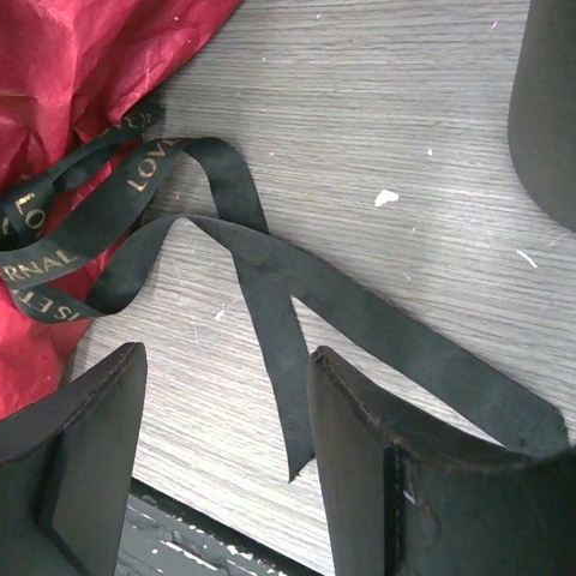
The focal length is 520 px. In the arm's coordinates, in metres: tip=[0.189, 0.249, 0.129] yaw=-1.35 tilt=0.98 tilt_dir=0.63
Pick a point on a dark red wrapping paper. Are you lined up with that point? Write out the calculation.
Dark red wrapping paper: pixel (12, 75)
Where the gripper would land if it went straight down: (348, 330)
Gap right in the picture ~ -0.112 m
Gap up in the picture ~ 0.109 m
Picture right, in the arm's axes = (cos(yaw), sin(yaw)) = (cos(-1.35), sin(-1.35)) = (0.219, -0.976)
Picture up, in the arm's axes = (-sin(yaw), cos(yaw)) = (0.976, 0.219)
Move = gap right * picture right + gap up * picture up = -0.112 * (0.219, -0.976) + 0.109 * (0.976, 0.219) = (0.082, 0.133) m
Goal = tip + move = (0.189, 0.249) + (0.082, 0.133) = (0.271, 0.382) m
Length of the move = sqrt(0.082**2 + 0.133**2) = 0.156 m
Lined up (within 0.02 m)? 0.156 >= 0.02, so no
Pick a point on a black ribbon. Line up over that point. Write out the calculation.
Black ribbon: pixel (280, 273)
Where the gripper would land if it went straight down: (348, 330)
Gap right in the picture ~ -0.035 m
Gap up in the picture ~ 0.028 m
Picture right, in the arm's axes = (cos(yaw), sin(yaw)) = (cos(-1.35), sin(-1.35)) = (0.219, -0.976)
Picture up, in the arm's axes = (-sin(yaw), cos(yaw)) = (0.976, 0.219)
Move = gap right * picture right + gap up * picture up = -0.035 * (0.219, -0.976) + 0.028 * (0.976, 0.219) = (0.020, 0.040) m
Goal = tip + move = (0.189, 0.249) + (0.020, 0.040) = (0.209, 0.289) m
Length of the move = sqrt(0.020**2 + 0.040**2) = 0.045 m
Lined up already (within 0.02 m)? 0.045 >= 0.02, so no
